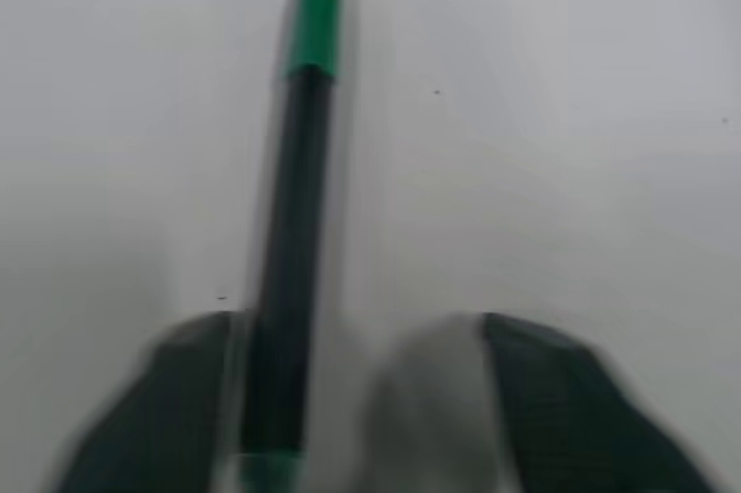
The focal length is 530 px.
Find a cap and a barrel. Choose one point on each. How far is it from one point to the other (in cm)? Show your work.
Cap: at (315, 24), depth ≈ 12.1 cm
Barrel: at (282, 302), depth ≈ 10.2 cm
Difference across the image ≈ 6.4 cm
Depth difference = 12.1 - 10.2 = 1.9 cm
Distance = √(difference across the image² + depth difference²) = √(6.4² + 1.9²) = 6.7 cm
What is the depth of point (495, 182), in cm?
11.4
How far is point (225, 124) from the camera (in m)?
0.115
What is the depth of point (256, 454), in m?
0.091
